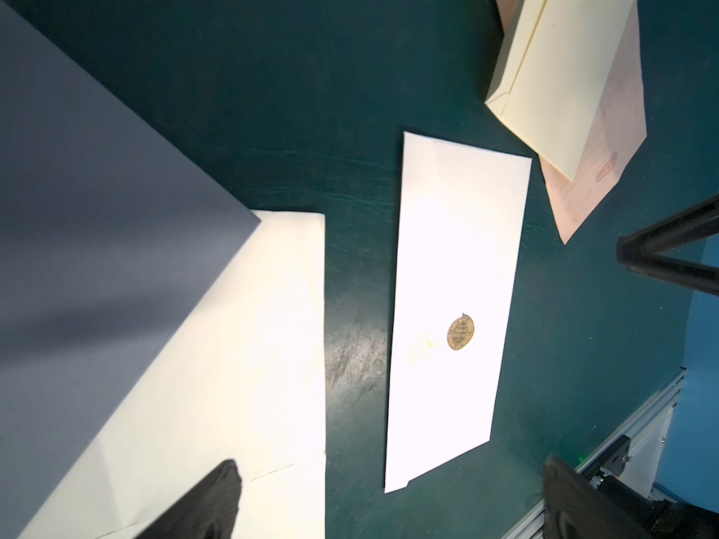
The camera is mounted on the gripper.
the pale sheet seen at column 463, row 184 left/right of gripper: right
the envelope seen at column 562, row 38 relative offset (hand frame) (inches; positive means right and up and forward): (4.4, 5.4, 7.1)
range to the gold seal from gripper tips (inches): 5.2
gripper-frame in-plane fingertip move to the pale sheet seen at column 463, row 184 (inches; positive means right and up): (1.8, 2.3)
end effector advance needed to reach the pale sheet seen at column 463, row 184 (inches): 5.1
